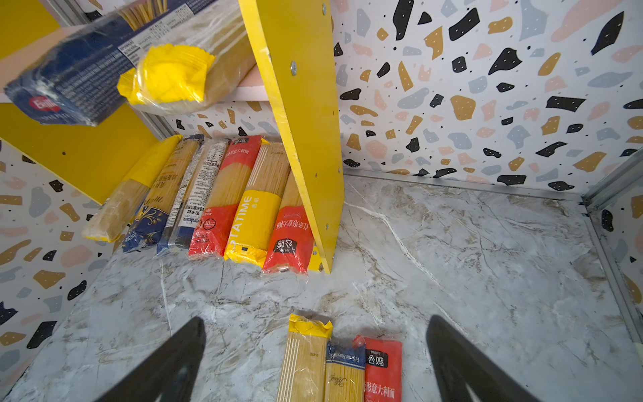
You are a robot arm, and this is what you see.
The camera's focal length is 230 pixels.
Q: Can you confirm the red-wrapped spaghetti pack at (211, 235) lies to the right of the end effector? True or false?
A: false
Q: What horizontal-and-vertical displacement aligns the gripper with the yellow-ended pasta pack at (309, 334) in cm?
A: left 1.1 and down 31.2
Q: To reach the red pack at (382, 376), how far do I go left or right, up or down, forward or back in cm?
A: right 11.0, down 31.8 and forward 14.2
Q: find the forward offset of the red-wrapped spaghetti pack at (211, 235) from the fingertips along the gripper's axis
In cm, please.
A: 25.3
